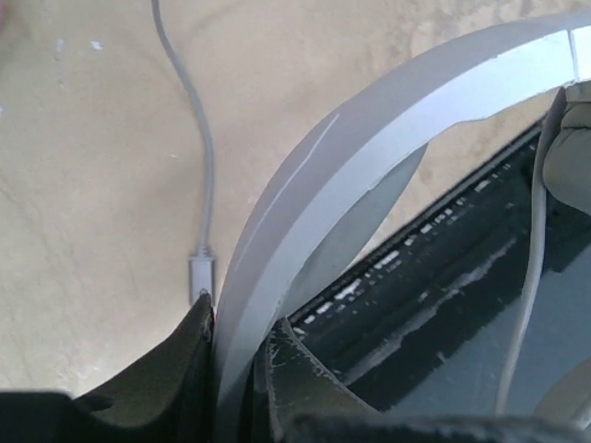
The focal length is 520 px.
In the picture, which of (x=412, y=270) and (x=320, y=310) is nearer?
(x=320, y=310)

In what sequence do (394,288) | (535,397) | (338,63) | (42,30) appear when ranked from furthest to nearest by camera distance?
(535,397), (394,288), (338,63), (42,30)

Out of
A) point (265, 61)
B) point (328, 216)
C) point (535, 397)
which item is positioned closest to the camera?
point (328, 216)

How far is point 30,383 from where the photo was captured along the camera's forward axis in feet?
1.067

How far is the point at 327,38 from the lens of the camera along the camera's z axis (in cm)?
38.9

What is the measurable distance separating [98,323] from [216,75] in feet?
0.607

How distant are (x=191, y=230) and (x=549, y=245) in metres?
0.343

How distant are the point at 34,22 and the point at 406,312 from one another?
1.131ft

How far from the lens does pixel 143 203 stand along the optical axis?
1.124ft

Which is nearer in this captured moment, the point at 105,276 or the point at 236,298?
the point at 236,298

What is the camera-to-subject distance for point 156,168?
0.344 metres

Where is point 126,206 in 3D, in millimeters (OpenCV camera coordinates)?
(-112, -10, 338)

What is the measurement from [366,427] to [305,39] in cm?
37.9

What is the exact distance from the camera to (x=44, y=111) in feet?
1.022

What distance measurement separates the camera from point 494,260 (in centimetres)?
46.7

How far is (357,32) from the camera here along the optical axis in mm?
400

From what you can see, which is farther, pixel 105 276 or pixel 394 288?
pixel 394 288

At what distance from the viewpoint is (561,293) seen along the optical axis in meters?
0.515

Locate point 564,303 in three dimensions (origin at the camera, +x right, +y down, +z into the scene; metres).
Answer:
(0.263, 0.080, 0.519)

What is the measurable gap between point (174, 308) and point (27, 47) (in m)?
0.190

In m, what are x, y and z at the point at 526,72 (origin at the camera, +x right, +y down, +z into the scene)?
(0.040, -0.026, 0.092)

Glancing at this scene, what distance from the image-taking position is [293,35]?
0.377 m

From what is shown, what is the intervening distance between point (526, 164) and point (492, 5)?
143 millimetres
